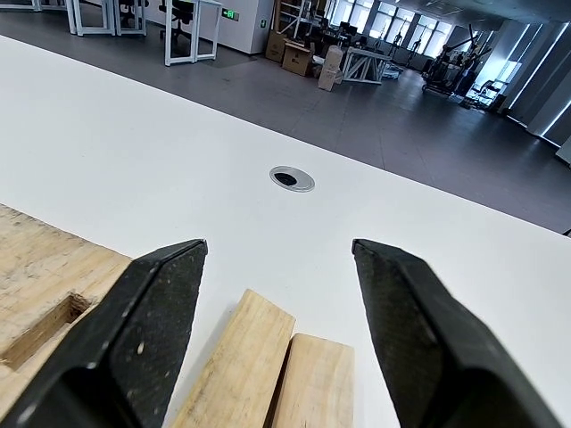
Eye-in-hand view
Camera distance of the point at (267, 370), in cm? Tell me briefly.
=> 13.5 centimeters.
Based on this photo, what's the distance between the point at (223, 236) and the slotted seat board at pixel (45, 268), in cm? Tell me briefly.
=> About 11.6 centimeters.
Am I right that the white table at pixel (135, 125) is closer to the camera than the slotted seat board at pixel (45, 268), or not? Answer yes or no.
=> no
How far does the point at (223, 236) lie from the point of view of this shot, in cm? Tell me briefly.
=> About 23.0 centimeters.
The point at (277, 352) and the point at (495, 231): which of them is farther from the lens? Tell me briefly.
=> I'd go with the point at (495, 231).
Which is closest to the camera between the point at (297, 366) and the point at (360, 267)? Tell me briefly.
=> The point at (360, 267) is closest.
